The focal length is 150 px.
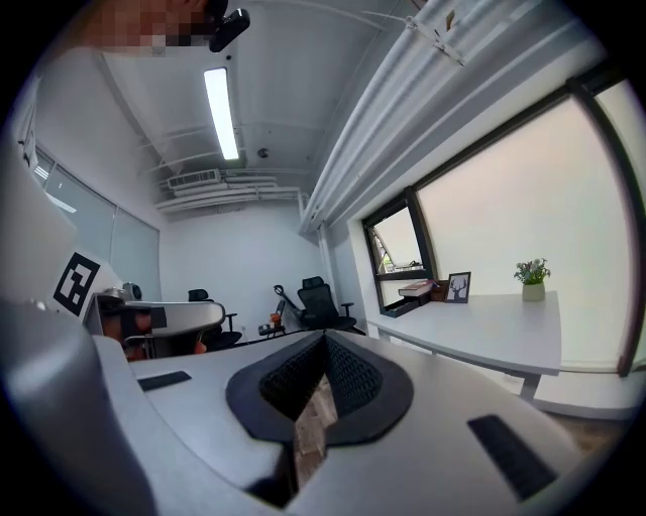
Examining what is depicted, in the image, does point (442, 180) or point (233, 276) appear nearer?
point (442, 180)

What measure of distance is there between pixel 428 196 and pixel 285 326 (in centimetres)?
280.3

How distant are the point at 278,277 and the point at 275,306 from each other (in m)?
0.529

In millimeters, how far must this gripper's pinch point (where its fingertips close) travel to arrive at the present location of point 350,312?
2529

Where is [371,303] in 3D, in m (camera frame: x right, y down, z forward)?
(0.654, 0.662, 2.060)

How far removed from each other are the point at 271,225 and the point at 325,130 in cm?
193.3

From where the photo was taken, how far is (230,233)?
8.436ft

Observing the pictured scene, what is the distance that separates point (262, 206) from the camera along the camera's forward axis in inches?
112.40

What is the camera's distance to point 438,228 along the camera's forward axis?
3.996 ft

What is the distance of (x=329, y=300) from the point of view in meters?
2.250

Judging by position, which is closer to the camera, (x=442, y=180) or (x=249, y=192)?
(x=442, y=180)

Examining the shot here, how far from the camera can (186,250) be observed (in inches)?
88.03

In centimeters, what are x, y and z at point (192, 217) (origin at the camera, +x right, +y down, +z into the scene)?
(-260.4, -78.3, 237.3)

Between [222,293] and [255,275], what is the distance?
26.77 inches

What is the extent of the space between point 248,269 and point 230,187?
1.475 metres

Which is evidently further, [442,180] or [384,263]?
[384,263]

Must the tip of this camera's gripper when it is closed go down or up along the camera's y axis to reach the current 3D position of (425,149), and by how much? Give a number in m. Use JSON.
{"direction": "up", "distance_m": 0.848}

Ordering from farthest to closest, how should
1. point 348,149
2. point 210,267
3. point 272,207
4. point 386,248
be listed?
point 272,207 → point 210,267 → point 386,248 → point 348,149

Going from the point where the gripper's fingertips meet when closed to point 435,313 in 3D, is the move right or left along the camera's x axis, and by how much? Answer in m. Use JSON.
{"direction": "right", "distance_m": 0.601}

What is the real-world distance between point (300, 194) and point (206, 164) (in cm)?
185.2

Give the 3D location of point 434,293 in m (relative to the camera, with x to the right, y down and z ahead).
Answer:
(0.728, 0.246, 0.883)

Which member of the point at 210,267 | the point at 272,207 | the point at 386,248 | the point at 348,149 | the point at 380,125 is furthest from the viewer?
the point at 272,207

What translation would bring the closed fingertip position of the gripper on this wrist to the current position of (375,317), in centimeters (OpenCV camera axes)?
(32.0, 32.7, 78.3)

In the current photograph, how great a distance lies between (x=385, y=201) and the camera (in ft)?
5.436

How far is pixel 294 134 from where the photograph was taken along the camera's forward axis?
6.624 feet

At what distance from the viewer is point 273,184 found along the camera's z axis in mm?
2519

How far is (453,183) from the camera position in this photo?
38.89 inches
